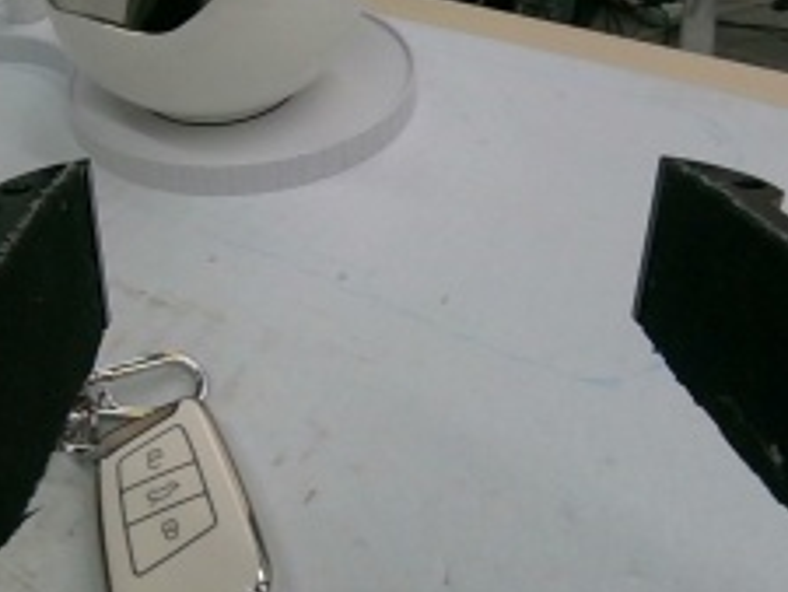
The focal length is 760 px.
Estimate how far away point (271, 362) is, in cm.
24.6
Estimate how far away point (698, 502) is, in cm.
20.2
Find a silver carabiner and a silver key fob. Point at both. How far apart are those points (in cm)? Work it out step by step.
Silver carabiner: at (96, 408), depth ≈ 22.3 cm
Silver key fob: at (180, 534), depth ≈ 18.9 cm
Difference across the image ≈ 3.9 cm
Depth difference = 22.3 − 18.9 = 3.4 cm
Distance = √(difference across the image² + depth difference²) = √(3.9² + 3.4²) = 5.2 cm
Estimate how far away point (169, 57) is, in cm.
28.4
